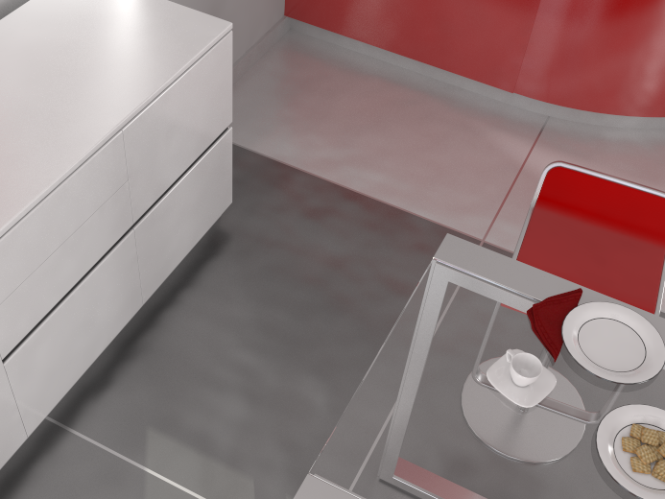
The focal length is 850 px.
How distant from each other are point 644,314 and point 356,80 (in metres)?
2.49

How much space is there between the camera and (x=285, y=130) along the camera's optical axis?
3782 mm

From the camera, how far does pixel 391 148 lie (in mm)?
3764

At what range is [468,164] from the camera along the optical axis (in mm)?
3732

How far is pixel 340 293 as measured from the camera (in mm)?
3152

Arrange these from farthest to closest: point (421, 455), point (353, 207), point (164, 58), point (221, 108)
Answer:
1. point (353, 207)
2. point (221, 108)
3. point (164, 58)
4. point (421, 455)

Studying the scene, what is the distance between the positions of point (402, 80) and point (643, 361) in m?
2.60

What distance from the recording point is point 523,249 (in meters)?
2.33

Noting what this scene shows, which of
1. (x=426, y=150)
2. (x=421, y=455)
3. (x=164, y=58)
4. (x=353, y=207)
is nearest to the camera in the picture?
(x=421, y=455)

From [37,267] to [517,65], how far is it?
8.07 feet

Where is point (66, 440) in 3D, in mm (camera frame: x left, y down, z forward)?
(831, 598, 2625)

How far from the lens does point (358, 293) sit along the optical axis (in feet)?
10.4

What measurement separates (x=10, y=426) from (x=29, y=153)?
0.79m

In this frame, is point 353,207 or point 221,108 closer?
point 221,108

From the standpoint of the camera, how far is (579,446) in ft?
5.28

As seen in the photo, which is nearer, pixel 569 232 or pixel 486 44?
pixel 569 232

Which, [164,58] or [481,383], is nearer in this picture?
[481,383]

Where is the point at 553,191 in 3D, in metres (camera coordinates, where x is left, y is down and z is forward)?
(-0.63, -0.17, 2.45)

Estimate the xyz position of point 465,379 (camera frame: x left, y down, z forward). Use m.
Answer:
(-0.27, 0.26, 1.69)

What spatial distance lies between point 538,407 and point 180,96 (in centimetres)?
149

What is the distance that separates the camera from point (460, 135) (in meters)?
3.87

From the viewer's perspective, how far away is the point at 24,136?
7.44ft

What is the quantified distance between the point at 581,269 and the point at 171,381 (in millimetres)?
1367
